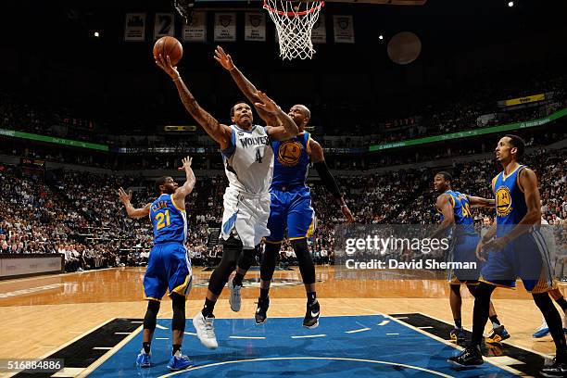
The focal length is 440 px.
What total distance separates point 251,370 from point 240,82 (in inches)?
109

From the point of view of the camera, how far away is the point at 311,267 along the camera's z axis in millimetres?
4906

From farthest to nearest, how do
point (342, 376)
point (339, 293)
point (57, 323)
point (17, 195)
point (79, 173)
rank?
point (79, 173)
point (17, 195)
point (339, 293)
point (57, 323)
point (342, 376)

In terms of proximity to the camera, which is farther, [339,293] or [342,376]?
[339,293]

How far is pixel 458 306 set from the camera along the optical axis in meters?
5.51

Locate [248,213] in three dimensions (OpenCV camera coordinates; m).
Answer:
(-0.35, 0.25, 4.39)

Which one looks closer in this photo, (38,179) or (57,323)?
(57,323)

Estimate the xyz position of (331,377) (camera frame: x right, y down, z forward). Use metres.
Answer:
(0.42, 1.68, 3.88)

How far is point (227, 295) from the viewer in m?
11.6

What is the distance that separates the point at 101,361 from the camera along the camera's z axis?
14.6ft

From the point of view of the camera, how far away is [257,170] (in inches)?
172

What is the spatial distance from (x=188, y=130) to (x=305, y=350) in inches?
1295

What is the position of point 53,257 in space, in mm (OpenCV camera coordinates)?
(-9177, 2714, 17375)

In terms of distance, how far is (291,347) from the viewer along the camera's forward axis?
5113mm

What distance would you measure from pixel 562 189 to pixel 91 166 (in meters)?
30.0

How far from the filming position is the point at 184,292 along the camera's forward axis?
455cm

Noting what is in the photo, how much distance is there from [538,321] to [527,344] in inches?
78.5

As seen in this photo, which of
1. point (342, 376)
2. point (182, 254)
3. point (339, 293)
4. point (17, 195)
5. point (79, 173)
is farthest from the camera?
point (79, 173)

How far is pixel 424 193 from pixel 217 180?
15229mm

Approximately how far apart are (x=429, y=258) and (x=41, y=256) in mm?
14969

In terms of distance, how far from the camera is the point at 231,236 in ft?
14.4

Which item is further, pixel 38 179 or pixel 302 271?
pixel 38 179

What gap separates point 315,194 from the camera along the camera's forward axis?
32.7 m
